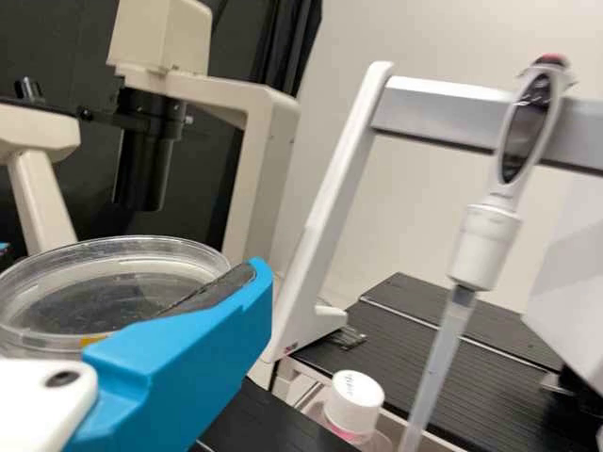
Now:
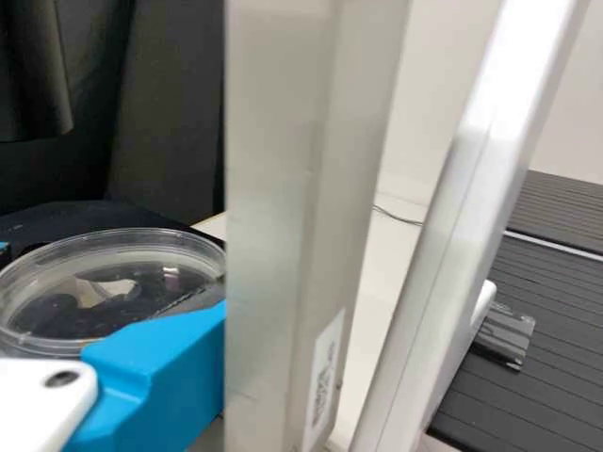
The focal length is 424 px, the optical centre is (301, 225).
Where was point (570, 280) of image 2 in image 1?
[403, 329]
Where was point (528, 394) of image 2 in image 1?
[346, 358]
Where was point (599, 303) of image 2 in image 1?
[413, 339]
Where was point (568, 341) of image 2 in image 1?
[382, 347]
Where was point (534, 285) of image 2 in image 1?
[379, 327]
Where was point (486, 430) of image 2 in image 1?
[318, 363]
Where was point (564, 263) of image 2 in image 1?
[406, 323]
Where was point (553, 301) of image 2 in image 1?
[385, 334]
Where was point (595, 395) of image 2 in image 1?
[382, 364]
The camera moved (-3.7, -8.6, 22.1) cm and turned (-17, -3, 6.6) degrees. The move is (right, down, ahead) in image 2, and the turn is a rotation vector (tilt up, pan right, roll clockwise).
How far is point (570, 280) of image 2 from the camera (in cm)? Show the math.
In image 1: (403, 329)
Lens distortion: small
With the camera's turn undone = (403, 329) rotated by (17, 3, -6.6) degrees = (428, 188)
Parallax in x = 428 - 570 = -142 px
Pixels from centre = 428 - 301 = 127 px
Depth = (focal length · move right - pixels from centre · move ahead) / parallax = (424 · (-3.7) - 127 · 22.1) / (-142) = (-1568.8 - 2806.7) / (-142) = -4375.5 / (-142) = 30.8 cm
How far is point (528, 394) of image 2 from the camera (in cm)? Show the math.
In image 1: (346, 358)
Lens distortion: small
With the camera's turn undone = (346, 358) rotated by (17, 3, -6.6) degrees = (374, 222)
Parallax in y = 222 - 394 = -172 px
Pixels from centre = 222 - 225 = -3 px
Depth = (focal length · move down - pixels from centre · move ahead) / parallax = (424 · (-8.6) - (-3) · 22.1) / (-172) = (-3646.4 - (-66.3)) / (-172) = -3580.1 / (-172) = 20.8 cm
